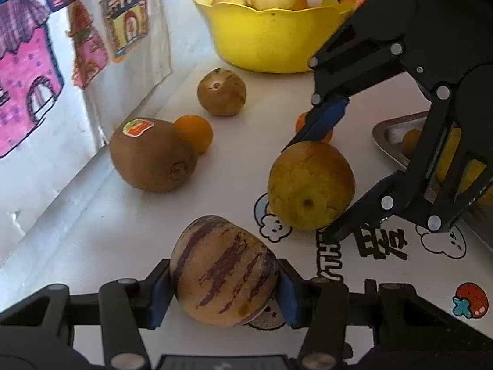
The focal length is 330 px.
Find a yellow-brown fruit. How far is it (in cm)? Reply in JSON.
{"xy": [310, 185], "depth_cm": 16.4}
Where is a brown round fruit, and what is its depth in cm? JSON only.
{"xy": [221, 91], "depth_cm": 29.9}
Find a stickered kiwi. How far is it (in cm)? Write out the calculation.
Pixel: (151, 154)
Edges: (124, 126), (181, 186)
Size in the image = sqrt((181 - 124)^2 + (186 - 126)^2) = 83 px
Physical size ≈ 5.6 cm
Depth = focal length * physical size / size in the image = 330 * 5.6 / 83 = 22.3 cm
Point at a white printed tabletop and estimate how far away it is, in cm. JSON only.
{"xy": [430, 277], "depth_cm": 16.0}
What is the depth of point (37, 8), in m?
0.137
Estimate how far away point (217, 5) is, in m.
0.337
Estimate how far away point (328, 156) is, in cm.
17.1
